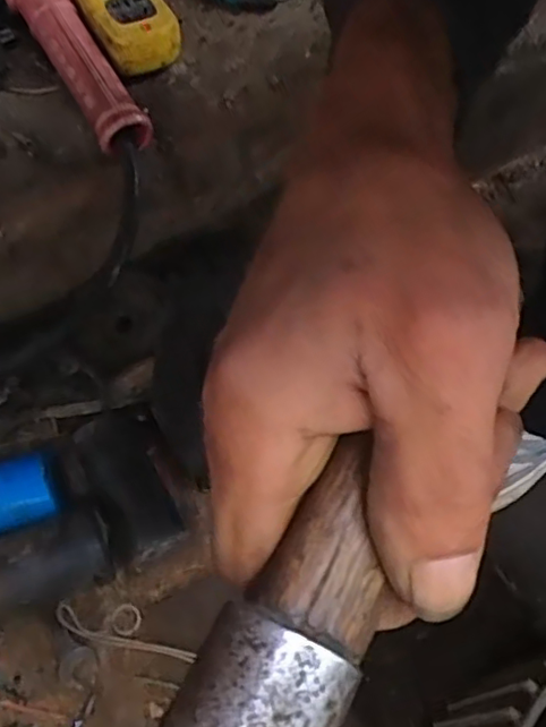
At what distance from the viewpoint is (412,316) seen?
0.449 feet

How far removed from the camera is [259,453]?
0.145 meters

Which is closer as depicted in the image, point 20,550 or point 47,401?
point 20,550

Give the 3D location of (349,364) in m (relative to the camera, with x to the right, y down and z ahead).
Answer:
(0.017, 0.000, 0.143)

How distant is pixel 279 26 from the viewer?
1.794 ft

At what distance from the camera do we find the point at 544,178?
0.706 metres

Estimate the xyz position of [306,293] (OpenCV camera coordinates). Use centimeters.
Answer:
(0.7, -1.5, 14.3)

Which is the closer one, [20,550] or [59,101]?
[20,550]

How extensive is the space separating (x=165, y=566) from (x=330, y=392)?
0.371m

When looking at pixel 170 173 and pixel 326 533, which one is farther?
pixel 170 173

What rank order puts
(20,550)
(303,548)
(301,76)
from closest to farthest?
1. (303,548)
2. (20,550)
3. (301,76)

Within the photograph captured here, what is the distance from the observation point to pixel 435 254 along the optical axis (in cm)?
14.1

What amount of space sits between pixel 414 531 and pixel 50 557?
0.338 m

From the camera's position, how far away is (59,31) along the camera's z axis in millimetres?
493

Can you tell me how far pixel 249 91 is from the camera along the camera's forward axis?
0.523 meters

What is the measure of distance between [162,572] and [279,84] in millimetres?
391

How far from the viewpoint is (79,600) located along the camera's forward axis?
45.3 cm

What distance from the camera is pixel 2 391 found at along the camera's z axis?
18.46 inches

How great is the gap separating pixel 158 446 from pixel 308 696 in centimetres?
38.1

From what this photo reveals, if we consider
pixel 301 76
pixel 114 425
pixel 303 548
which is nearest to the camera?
pixel 303 548

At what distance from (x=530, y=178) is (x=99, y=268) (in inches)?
18.68

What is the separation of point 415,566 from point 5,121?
479 millimetres

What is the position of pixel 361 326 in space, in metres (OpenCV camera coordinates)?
(0.019, -0.008, 0.140)
